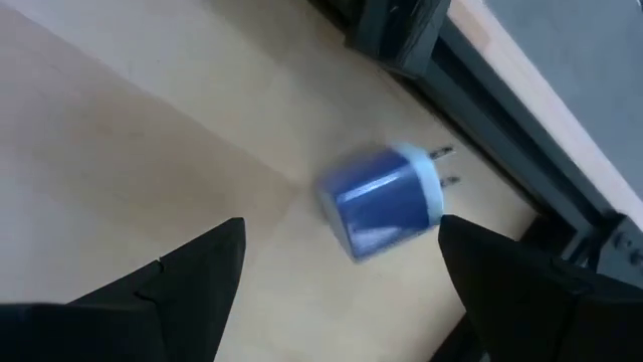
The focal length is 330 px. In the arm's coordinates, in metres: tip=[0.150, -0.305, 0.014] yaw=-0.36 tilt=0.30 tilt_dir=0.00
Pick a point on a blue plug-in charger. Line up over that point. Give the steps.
Blue plug-in charger: at (382, 199)
Spot straight below the gripper: (351, 234)
Offset right in the image ≈ 0.008 m
Offset up in the image ≈ 0.014 m
Image right, in the arm's axes = (cos(yaw), sin(yaw)) = (cos(-0.36), sin(-0.36)) = (0.936, -0.352)
Image up, in the arm's axes = (-sin(yaw), cos(yaw)) = (0.352, 0.936)
Move = offset right × image right + offset up × image up = 0.008 × (0.936, -0.352) + 0.014 × (0.352, 0.936) = (0.012, 0.010) m
Goal = tip + move = (0.150, -0.305) + (0.012, 0.010) = (0.162, -0.295) m
Length of the move = √(0.012² + 0.010²) = 0.016 m
Already lined up (within 0.02 m)? 0.016 < 0.02, so yes
